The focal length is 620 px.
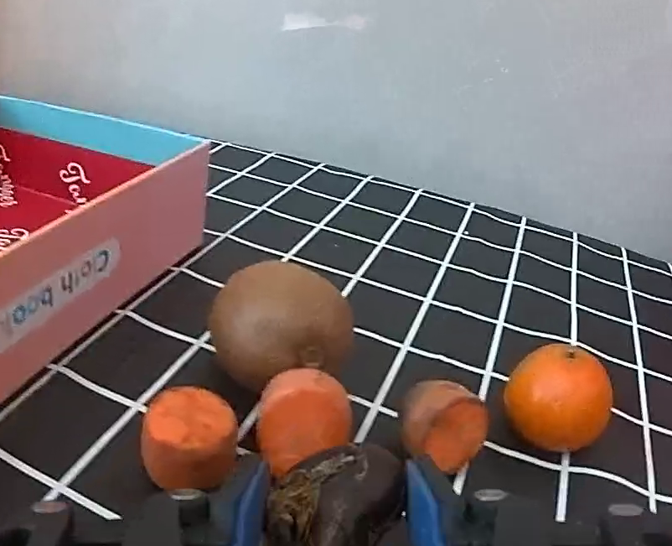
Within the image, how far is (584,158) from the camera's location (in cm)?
44.1

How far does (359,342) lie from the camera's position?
0.273 meters

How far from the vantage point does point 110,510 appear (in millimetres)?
172

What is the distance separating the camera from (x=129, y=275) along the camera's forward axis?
265mm

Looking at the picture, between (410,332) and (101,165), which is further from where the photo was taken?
(101,165)

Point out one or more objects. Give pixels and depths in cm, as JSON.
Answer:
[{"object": "dark wrinkled fruit", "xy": [330, 526], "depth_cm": 11.4}, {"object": "tangerine", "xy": [558, 396], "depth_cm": 21.2}, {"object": "kiwi", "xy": [281, 323], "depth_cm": 21.0}]

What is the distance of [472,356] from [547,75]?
25.5 centimetres

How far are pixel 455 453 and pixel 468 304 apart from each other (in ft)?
0.419

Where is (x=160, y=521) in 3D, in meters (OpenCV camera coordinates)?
(-0.025, 0.035, 0.082)

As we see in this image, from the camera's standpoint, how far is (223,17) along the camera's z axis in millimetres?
490

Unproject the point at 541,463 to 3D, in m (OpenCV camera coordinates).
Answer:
(0.078, 0.071, 0.219)

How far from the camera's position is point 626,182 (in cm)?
43.5

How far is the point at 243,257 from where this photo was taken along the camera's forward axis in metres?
0.325

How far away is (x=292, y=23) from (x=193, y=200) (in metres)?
0.240

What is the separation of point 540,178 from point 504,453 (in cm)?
29.0

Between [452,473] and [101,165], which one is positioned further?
[101,165]

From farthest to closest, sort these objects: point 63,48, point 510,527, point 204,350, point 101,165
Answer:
point 63,48, point 101,165, point 204,350, point 510,527

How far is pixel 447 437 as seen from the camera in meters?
0.199
